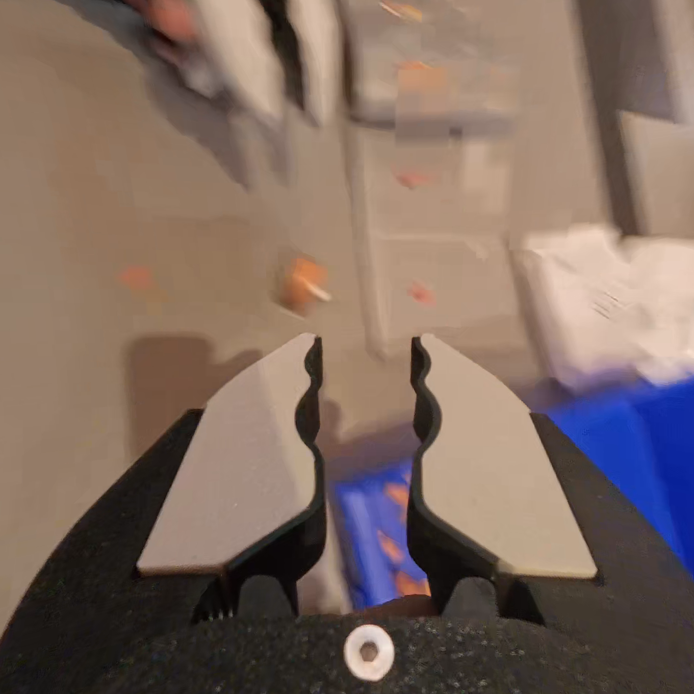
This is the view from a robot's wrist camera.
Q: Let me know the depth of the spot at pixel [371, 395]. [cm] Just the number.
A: 29
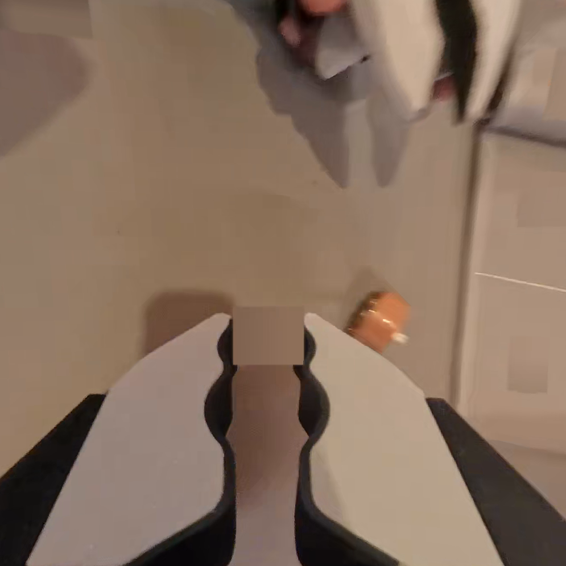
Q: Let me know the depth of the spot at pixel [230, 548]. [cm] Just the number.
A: 7
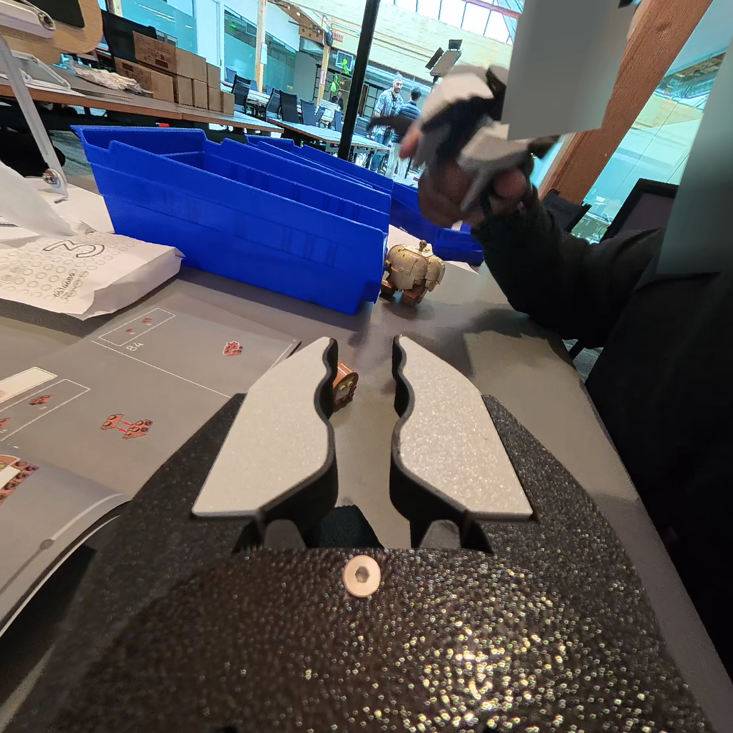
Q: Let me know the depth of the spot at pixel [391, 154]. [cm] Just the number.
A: 465
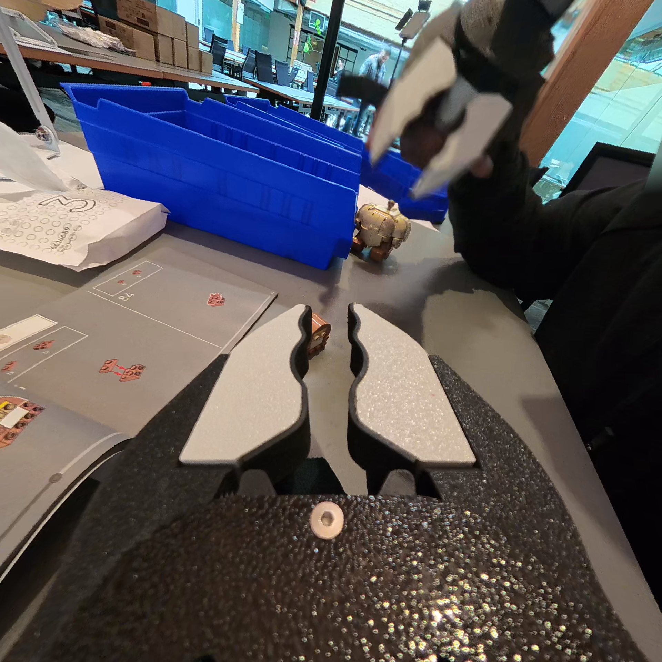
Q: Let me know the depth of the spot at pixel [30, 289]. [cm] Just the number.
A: 20
